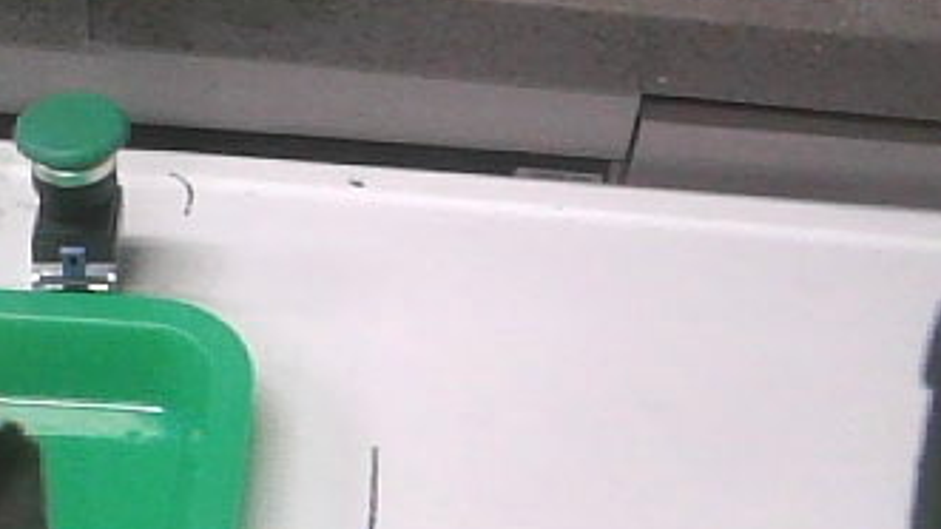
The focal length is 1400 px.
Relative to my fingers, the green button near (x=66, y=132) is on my left.
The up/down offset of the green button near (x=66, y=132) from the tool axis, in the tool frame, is 0.114 m down.
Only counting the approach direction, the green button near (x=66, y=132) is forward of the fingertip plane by 0.348 m.
